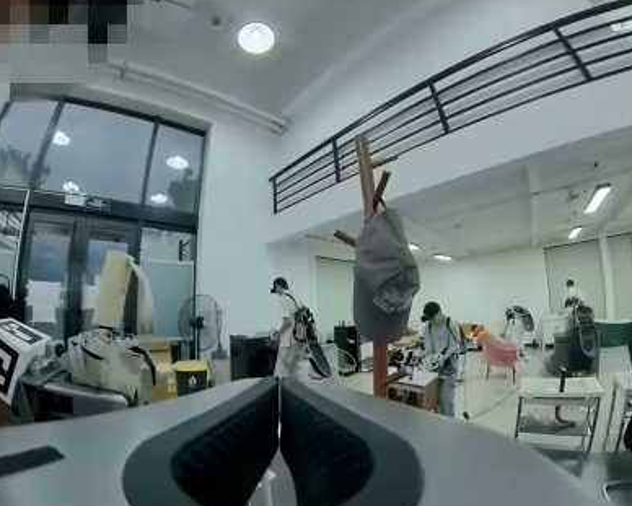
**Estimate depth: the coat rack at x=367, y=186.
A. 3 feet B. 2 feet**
B. 2 feet

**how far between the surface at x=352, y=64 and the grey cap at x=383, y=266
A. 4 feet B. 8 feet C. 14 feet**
C. 14 feet

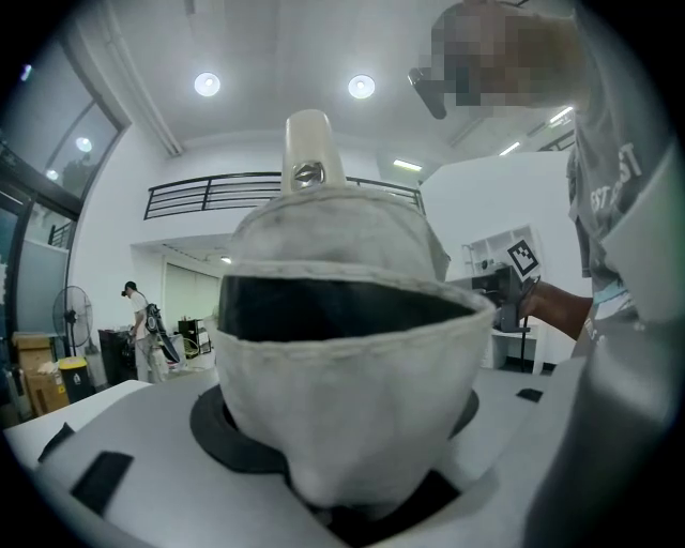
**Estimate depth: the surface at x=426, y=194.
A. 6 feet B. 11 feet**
B. 11 feet

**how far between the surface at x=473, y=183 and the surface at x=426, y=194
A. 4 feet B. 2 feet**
A. 4 feet

